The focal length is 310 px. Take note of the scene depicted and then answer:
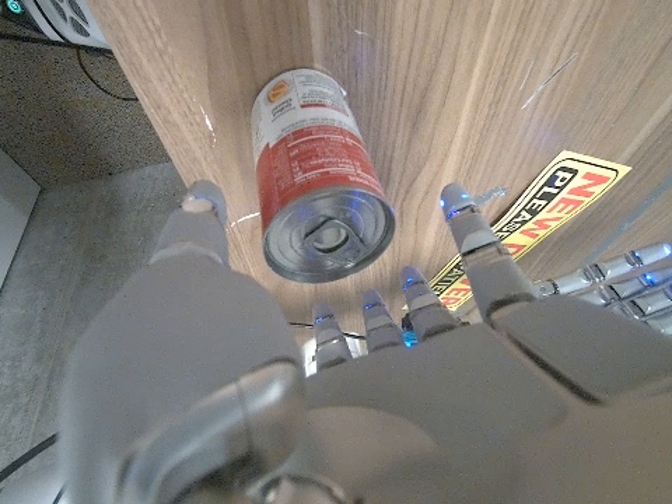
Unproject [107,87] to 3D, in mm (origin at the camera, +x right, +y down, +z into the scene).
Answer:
(-730, -480, 936)

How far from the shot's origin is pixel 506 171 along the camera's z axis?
0.302 metres

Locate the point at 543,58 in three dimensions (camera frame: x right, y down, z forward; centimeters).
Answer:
(13.5, -11.7, 22.6)

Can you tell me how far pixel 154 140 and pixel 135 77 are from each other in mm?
1122

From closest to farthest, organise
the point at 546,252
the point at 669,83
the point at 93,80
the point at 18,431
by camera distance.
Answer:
the point at 669,83
the point at 546,252
the point at 18,431
the point at 93,80

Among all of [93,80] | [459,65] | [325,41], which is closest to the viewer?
[325,41]

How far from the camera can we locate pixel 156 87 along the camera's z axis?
17.4 cm

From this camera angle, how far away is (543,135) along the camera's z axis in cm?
27.9

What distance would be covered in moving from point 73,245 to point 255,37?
1.150m

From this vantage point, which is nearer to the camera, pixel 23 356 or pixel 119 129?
pixel 23 356

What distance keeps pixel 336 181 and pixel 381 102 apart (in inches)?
4.41

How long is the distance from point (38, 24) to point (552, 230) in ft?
3.241

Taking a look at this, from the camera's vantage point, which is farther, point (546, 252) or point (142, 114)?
point (142, 114)

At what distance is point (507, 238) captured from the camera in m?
0.388

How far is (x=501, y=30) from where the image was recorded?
0.205 m

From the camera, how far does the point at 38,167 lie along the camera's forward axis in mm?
1046

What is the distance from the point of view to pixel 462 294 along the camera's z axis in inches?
18.95

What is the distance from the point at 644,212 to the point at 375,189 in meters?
0.444

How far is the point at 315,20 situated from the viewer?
0.173 meters

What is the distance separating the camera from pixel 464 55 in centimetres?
21.0

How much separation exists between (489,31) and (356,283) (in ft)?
0.845

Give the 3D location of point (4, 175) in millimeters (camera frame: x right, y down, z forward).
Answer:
(-1130, -240, 955)

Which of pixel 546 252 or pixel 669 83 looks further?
pixel 546 252
